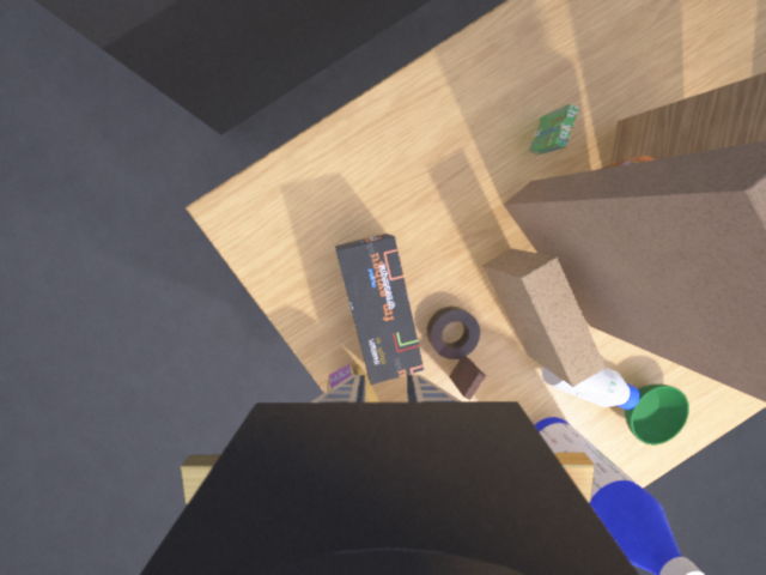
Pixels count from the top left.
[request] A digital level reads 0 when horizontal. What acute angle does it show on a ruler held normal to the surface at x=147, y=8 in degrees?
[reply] 0°
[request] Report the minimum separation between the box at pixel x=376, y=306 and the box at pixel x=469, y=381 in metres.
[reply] 0.055 metres
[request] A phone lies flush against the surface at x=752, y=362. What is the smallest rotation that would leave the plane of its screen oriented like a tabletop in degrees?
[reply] 90°
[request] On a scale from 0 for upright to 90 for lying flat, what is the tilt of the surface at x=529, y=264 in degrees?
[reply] 0°
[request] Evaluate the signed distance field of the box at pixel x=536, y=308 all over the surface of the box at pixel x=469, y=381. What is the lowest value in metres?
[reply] 0.064 metres
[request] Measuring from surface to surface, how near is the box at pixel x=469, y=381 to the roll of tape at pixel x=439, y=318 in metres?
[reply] 0.006 metres
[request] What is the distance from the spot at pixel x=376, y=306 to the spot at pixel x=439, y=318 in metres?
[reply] 0.087 metres
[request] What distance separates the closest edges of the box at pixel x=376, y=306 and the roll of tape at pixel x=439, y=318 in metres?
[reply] 0.020 metres
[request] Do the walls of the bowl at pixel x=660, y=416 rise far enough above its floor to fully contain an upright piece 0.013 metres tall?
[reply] Yes
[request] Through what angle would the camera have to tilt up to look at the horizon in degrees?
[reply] 77°
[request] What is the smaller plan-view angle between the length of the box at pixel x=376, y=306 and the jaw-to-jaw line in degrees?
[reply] 78°
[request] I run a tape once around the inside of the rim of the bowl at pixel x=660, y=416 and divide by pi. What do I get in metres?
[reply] 0.075 metres
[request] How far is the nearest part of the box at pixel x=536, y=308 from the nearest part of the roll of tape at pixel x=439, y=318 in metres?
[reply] 0.039 metres
